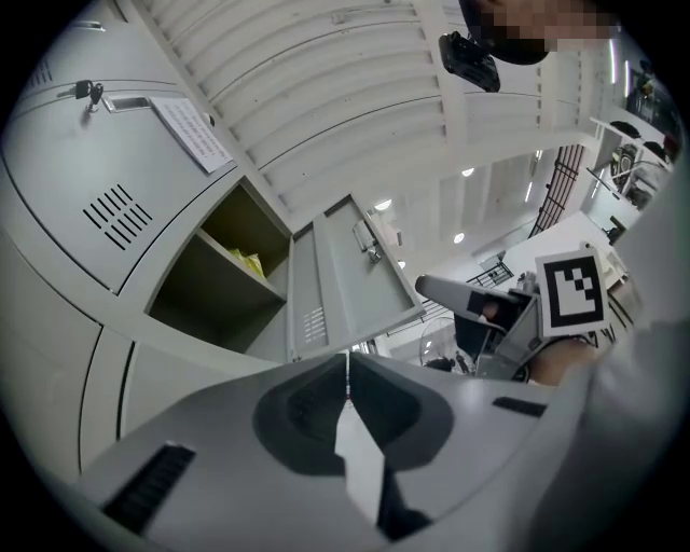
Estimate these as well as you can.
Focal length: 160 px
### Camera-to-pixel column 368, row 159 range?
approximately 1295mm

### farther from camera: pixel column 216, row 377 or the open door at column 349, row 270?
the open door at column 349, row 270

### How much distance separates the camera from pixel column 298, row 163?
approximately 1204mm

### How far are pixel column 465, row 160 and the open door at column 349, row 270 from each other?
approximately 2149mm

### Report the depth value at pixel column 364, row 182.
approximately 1463mm

### Guess how far pixel column 465, row 160 is from the lens.
approximately 1369mm

### How far are pixel column 204, row 335 and pixel column 298, row 163 from each other?
approximately 1421mm

